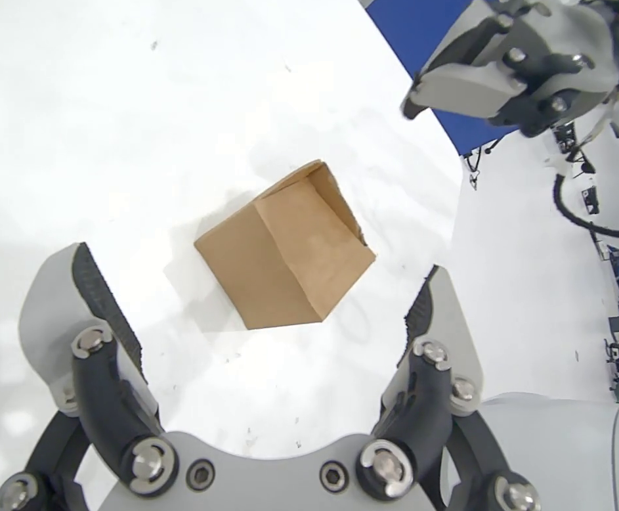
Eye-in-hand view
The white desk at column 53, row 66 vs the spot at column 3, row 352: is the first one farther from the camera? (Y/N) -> Y
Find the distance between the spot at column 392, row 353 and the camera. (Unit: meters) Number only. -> 0.361
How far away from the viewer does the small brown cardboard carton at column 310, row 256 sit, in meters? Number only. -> 0.198
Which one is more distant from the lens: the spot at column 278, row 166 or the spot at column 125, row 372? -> spot at column 278, row 166
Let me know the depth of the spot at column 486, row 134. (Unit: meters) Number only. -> 1.123
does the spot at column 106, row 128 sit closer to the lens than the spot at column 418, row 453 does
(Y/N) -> N
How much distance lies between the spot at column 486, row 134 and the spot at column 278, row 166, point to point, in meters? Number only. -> 1.076
